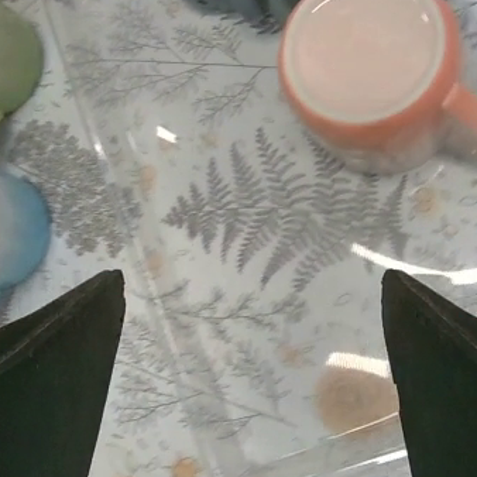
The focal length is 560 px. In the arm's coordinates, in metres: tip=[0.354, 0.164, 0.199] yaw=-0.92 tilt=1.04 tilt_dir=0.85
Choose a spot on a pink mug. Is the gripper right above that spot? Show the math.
Pink mug: at (369, 64)
Spot straight below the gripper: (356, 285)
Gap right in the image ≈ 0.021 m
Gap up in the image ≈ 0.096 m
Image right, in the arm's axes = (cos(yaw), sin(yaw)) = (cos(-0.92), sin(-0.92)) = (0.606, -0.796)
Image up, in the arm's axes = (-sin(yaw), cos(yaw)) = (0.796, 0.606)
Move = gap right * image right + gap up * image up = 0.021 * (0.606, -0.796) + 0.096 * (0.796, 0.606) = (0.089, 0.041) m
New position = tip + move = (0.354, 0.164) + (0.089, 0.041) = (0.443, 0.205) m
Distance to move = sqrt(0.089^2 + 0.041^2) = 0.098 m
Lined up (within 0.02 m)? 0.098 >= 0.02, so no
